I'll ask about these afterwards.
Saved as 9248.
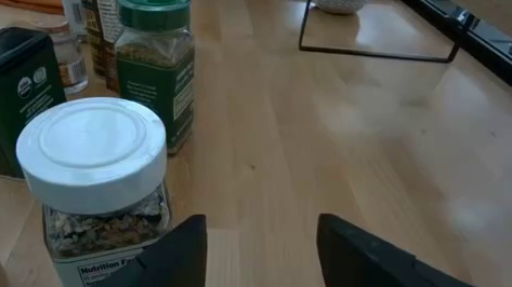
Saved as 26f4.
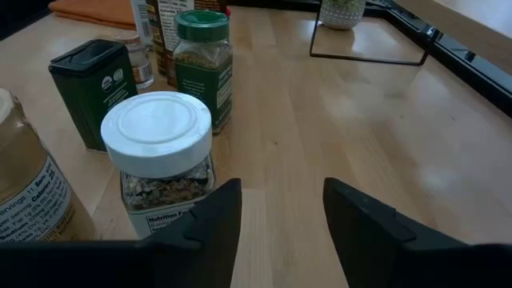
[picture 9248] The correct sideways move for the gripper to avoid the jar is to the right.
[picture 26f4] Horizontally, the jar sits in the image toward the left.
